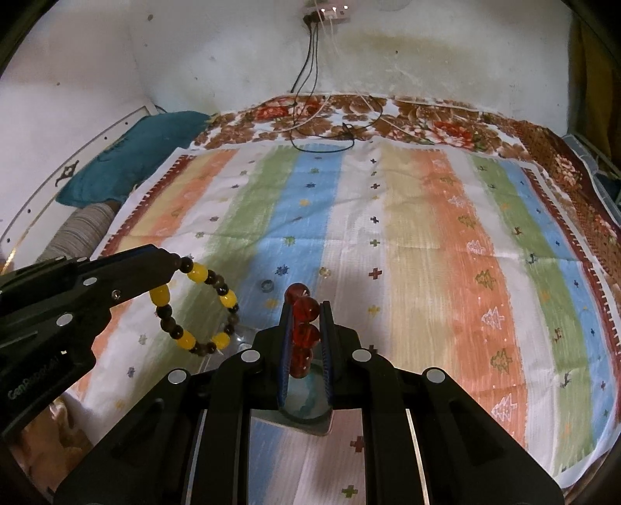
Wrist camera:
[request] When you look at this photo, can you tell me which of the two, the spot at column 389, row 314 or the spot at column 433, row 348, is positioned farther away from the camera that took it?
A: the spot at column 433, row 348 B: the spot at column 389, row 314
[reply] B: the spot at column 389, row 314
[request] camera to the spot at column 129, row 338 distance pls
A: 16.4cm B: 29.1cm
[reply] B: 29.1cm
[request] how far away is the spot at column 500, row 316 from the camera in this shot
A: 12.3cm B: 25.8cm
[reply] B: 25.8cm
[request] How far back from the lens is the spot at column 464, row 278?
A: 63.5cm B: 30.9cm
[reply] B: 30.9cm
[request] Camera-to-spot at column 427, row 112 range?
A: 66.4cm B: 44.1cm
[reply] A: 66.4cm
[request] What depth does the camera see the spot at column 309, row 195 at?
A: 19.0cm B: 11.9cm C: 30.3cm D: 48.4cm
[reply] D: 48.4cm
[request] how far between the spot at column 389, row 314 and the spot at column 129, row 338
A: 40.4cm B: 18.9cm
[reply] A: 40.4cm
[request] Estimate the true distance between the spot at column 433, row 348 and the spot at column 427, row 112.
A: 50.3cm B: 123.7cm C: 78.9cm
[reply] C: 78.9cm
